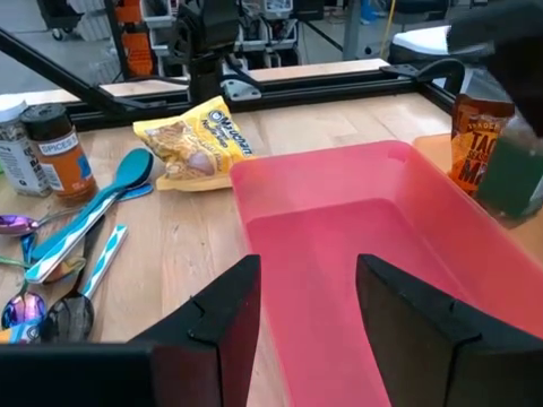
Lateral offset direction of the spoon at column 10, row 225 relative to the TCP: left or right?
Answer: Should be left.
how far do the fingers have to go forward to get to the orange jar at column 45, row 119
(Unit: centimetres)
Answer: It's 26.2cm.
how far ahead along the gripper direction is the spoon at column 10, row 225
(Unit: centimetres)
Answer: 23.7cm in the pointing direction.
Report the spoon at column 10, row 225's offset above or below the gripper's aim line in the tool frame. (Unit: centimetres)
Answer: The gripper should go 9.0cm down.
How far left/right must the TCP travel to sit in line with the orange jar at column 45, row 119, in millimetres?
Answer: 229mm left, roughly.
